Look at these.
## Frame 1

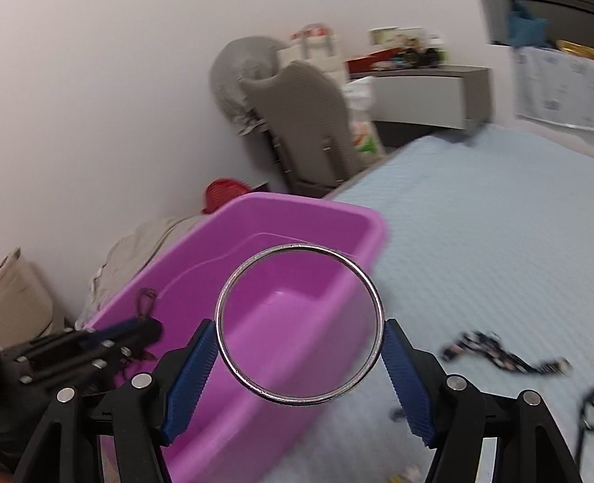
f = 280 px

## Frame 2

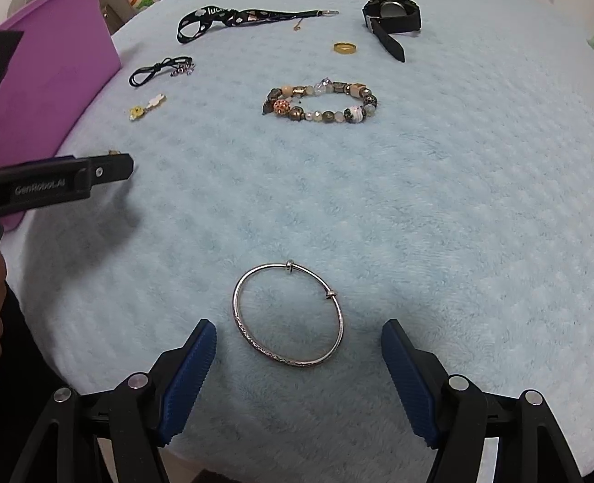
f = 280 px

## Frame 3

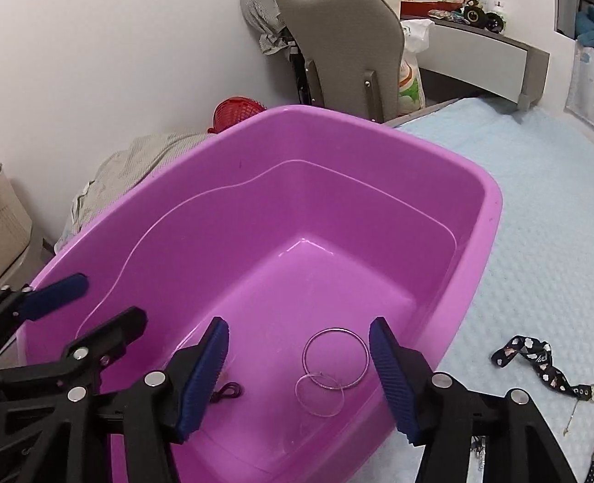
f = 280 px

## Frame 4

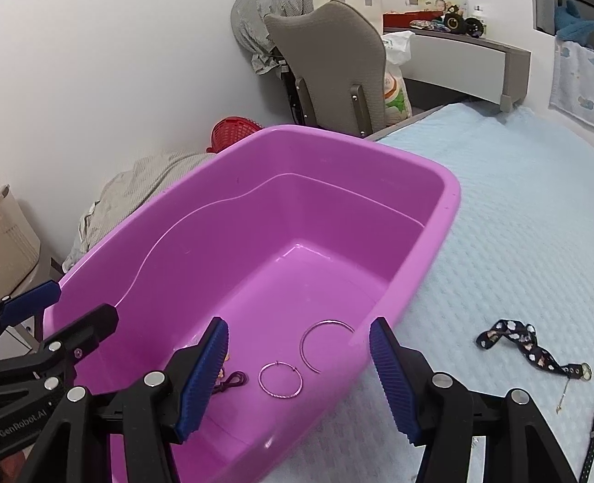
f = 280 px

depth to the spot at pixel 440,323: 12 inches
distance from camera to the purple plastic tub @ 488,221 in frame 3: 6 inches
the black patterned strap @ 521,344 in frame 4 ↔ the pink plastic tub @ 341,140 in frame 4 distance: 13 inches
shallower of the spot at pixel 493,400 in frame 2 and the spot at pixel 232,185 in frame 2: the spot at pixel 493,400 in frame 2
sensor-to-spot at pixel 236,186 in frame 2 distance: 6 inches
